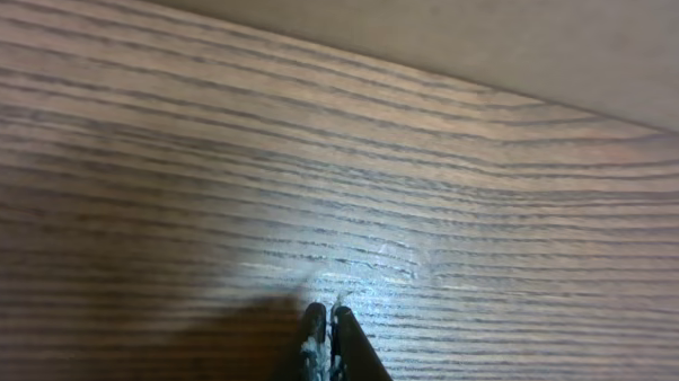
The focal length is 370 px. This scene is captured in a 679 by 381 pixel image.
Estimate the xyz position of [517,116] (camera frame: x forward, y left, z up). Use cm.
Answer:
(15.7, -7.6, 3.2)

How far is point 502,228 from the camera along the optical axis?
0.14 meters

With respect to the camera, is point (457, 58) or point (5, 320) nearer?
point (5, 320)

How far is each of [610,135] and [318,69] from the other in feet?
0.45

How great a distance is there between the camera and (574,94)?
15.7 cm

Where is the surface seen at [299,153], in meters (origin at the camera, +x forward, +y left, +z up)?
(0.127, 0.014, 0.013)

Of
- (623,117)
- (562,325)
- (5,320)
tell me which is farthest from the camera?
(623,117)

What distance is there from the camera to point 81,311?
100 mm

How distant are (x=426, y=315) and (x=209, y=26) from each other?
12.7 cm

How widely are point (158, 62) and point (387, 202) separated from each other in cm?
9.2

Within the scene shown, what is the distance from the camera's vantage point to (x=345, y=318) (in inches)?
3.25

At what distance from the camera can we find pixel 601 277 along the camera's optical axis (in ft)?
0.49

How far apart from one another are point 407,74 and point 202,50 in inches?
3.06

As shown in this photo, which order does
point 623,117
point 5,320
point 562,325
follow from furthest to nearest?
point 623,117 > point 562,325 > point 5,320

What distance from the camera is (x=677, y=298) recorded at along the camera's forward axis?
15.6 centimetres

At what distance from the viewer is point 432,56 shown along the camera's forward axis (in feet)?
0.47

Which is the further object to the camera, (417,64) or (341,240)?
(417,64)

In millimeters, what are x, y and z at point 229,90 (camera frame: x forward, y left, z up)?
(126, 38, 35)

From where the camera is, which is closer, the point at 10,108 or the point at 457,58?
the point at 10,108

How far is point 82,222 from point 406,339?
10.6 centimetres

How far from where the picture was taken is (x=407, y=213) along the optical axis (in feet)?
0.43

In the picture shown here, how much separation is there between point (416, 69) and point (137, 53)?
103 mm

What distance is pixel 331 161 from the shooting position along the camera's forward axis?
13.0 centimetres
